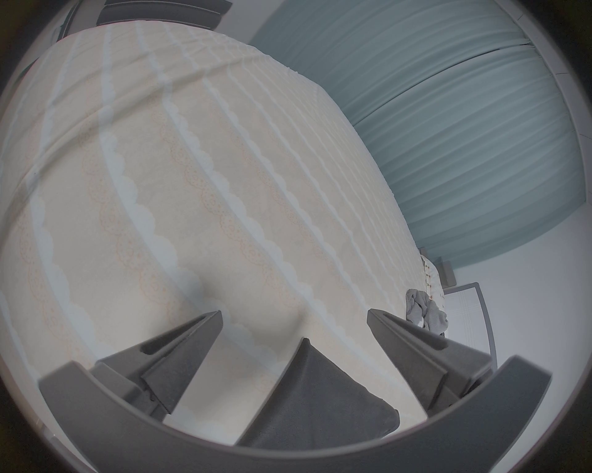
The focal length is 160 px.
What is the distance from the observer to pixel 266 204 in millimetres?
172

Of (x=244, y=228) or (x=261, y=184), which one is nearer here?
(x=244, y=228)

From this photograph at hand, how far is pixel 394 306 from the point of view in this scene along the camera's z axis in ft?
1.13

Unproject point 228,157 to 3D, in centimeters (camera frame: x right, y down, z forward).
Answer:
(-7.3, -8.7, 15.6)

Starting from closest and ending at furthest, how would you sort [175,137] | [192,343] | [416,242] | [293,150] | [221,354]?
[192,343], [221,354], [175,137], [293,150], [416,242]

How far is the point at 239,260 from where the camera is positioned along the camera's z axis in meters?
0.13

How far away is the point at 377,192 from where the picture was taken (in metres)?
0.59

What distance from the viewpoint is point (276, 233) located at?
0.551ft

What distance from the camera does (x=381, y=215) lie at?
497 mm

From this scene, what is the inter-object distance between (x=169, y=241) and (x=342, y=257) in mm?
220

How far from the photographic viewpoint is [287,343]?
0.435 ft

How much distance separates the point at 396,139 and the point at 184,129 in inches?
56.40

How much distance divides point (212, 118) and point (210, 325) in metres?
0.22

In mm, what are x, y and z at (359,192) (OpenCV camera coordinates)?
(174, -120, 407)

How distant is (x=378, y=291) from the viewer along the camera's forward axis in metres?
0.30

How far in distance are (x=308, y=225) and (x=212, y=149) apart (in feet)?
0.48

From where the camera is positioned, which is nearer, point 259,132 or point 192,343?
point 192,343

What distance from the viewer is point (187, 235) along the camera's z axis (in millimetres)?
109

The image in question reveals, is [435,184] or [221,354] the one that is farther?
[435,184]

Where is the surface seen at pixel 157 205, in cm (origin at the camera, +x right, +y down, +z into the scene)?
(-10.5, -2.4, 9.7)

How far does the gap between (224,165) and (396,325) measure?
0.19 m

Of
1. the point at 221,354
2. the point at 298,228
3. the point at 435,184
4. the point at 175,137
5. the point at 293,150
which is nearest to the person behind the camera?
the point at 221,354

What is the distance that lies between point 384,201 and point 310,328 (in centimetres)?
65.2
